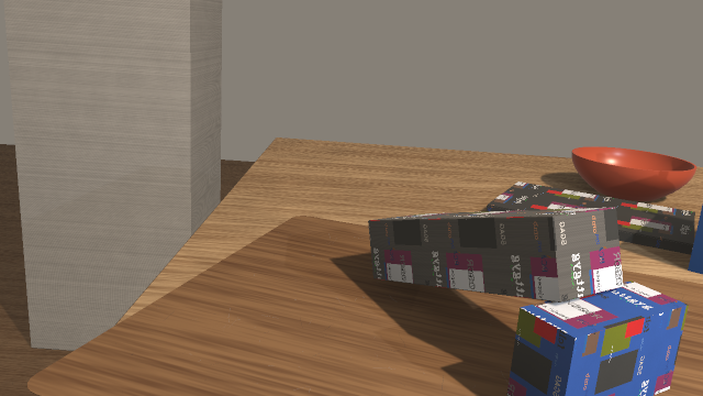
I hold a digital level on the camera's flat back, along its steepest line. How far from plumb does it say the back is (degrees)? 15
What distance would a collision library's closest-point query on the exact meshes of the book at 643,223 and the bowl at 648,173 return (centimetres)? 2.1
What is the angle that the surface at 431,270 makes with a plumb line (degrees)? 0
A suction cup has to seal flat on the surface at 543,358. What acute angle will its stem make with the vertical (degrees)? 90
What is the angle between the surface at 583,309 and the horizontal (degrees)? 0
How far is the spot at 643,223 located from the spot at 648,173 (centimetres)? 10.7
